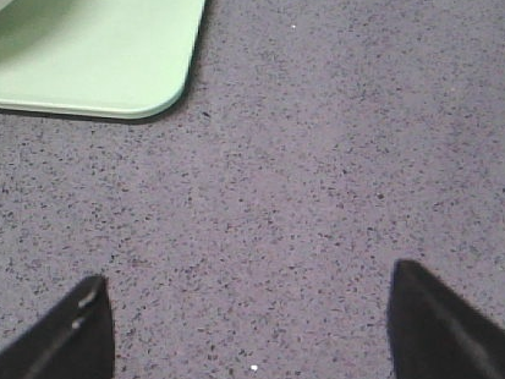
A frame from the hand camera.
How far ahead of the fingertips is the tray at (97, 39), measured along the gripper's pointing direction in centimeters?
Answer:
Approximately 34.7 cm.
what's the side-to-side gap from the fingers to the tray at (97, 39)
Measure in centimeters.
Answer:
Left by 11.4 cm.
